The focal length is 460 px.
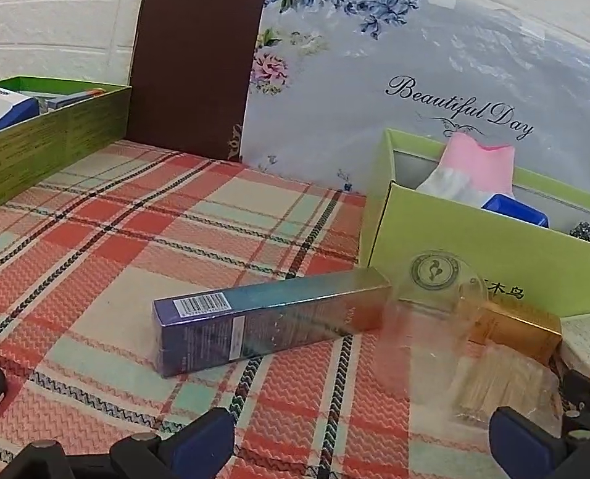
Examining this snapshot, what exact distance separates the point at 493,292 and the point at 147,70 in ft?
1.55

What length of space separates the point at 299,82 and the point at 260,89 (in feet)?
0.15

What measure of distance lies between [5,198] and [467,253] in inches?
15.45

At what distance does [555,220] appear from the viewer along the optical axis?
0.42 metres

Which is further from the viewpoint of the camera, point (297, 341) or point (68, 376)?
point (297, 341)

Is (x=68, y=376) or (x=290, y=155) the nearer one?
(x=68, y=376)

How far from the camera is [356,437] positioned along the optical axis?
0.690ft

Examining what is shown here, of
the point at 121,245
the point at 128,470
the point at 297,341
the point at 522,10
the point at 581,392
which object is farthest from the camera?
the point at 522,10

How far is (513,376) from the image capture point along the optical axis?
0.841 ft

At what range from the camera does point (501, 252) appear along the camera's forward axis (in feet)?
0.96

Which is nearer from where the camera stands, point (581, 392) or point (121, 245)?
point (581, 392)

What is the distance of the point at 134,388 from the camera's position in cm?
21.4

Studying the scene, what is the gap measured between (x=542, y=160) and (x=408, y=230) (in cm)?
27.9

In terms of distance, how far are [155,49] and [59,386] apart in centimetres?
44.3

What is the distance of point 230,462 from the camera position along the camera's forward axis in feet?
0.61

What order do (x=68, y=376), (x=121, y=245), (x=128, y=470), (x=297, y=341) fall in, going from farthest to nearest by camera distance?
(x=121, y=245), (x=297, y=341), (x=68, y=376), (x=128, y=470)

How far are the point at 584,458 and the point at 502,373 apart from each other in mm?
207

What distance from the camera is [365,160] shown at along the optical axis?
516 mm

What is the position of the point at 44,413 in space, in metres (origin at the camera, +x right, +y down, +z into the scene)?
(-0.124, 0.078, 0.186)

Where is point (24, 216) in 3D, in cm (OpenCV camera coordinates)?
(-23.1, -2.6, 34.3)

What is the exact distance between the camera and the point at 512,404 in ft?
0.78

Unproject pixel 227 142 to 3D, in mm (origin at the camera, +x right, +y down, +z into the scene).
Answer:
(-83, -118, 543)

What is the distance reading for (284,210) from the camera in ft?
1.41
